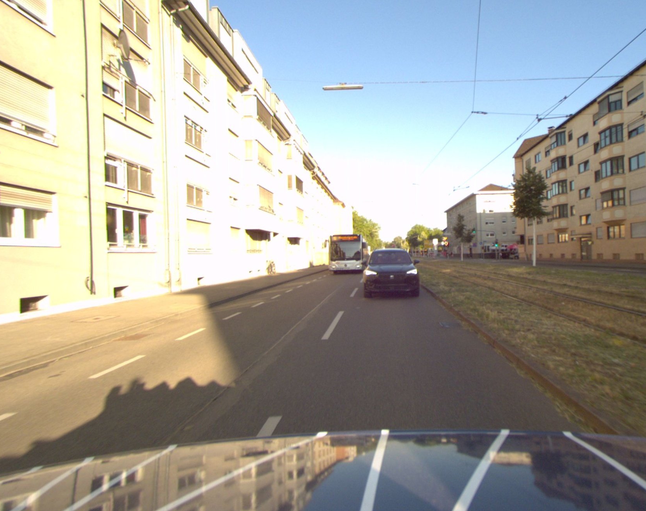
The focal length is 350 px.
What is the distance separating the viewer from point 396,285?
1170 centimetres

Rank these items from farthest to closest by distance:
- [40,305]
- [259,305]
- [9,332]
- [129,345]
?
[259,305] > [40,305] > [9,332] > [129,345]

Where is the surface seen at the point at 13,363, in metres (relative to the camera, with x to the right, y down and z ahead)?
(-4.69, 1.68, 6.54)

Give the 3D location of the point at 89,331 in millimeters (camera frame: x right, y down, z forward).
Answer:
(-4902, 1641, 8786)

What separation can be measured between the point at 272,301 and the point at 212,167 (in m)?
8.89

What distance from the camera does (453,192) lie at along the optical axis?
70.4 ft

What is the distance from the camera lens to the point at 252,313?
10838 millimetres

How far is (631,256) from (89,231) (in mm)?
35269

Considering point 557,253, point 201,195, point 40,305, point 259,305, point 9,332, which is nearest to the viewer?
point 9,332

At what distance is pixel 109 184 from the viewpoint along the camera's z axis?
12675mm

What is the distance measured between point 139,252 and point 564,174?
41.2m

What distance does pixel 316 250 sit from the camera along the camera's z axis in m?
45.6

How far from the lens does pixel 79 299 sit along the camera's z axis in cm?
1105

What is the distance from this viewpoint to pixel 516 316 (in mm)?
7320

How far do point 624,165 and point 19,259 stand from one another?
123 ft

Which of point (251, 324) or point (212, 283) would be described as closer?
point (251, 324)

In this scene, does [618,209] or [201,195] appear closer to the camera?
[201,195]

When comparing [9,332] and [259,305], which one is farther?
[259,305]

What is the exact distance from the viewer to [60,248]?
1052 cm

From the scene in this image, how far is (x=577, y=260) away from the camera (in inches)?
1336

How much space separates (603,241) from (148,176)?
36070 millimetres

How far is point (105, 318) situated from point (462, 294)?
993 cm

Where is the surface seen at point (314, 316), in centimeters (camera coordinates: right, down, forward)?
(-10, 159, 936)
